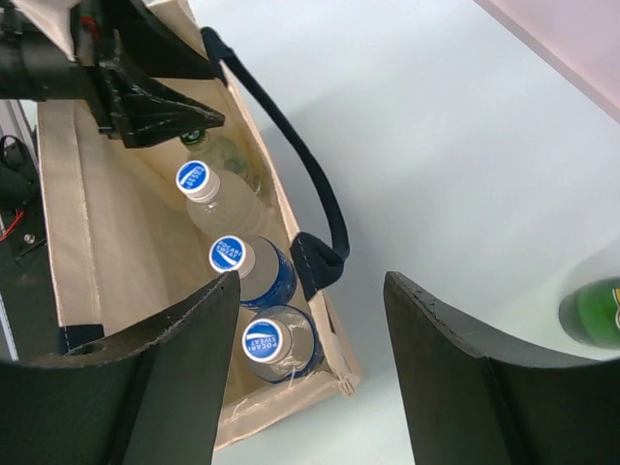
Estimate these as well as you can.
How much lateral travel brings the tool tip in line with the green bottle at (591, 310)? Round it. right by 27 centimetres
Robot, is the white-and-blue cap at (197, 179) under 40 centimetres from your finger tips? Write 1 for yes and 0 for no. 1
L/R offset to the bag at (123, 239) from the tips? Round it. left by 16 centimetres
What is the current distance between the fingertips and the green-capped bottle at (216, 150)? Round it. 28 centimetres
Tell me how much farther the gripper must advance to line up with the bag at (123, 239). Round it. 12 centimetres
